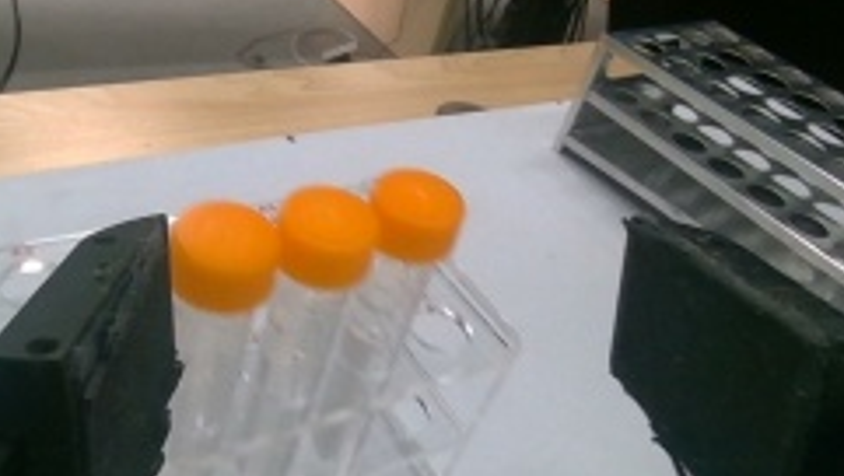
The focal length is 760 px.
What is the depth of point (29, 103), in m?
0.412
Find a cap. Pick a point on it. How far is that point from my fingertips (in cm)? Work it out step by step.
Where the fingertips would meet: at (385, 272), depth ≈ 11.2 cm
Cap: at (222, 232), depth ≈ 14.2 cm
Forward = object depth - fingertip depth = 14.2 - 11.2 = 3.0 cm
Right of the fingertips ≈ -2.8 cm
Down from the fingertips ≈ -0.7 cm
Total distance = √(forward² + right² + down²) = √(3.0² + (-2.8)² + (-0.7)²) = 4.2 cm
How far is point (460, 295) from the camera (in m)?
0.219
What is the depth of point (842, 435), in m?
0.069
